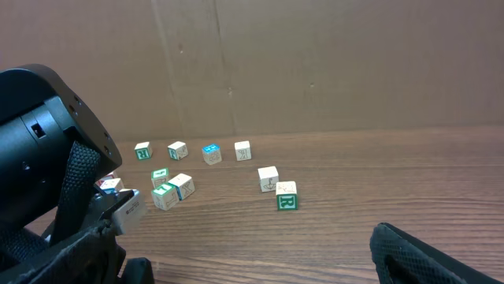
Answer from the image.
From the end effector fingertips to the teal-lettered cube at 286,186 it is 11.5 in.
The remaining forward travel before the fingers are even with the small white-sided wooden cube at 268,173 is 11.3 in.
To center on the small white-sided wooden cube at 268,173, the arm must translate right.
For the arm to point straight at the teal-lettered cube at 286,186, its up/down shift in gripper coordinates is 5.9 in down.
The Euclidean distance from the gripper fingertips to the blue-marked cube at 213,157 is 17.6 in.
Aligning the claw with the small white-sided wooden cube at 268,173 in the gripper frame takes 1.2 in to the right and 6.0 in down.
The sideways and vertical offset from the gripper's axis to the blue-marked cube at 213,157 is 3.1 in to the left and 7.2 in down.
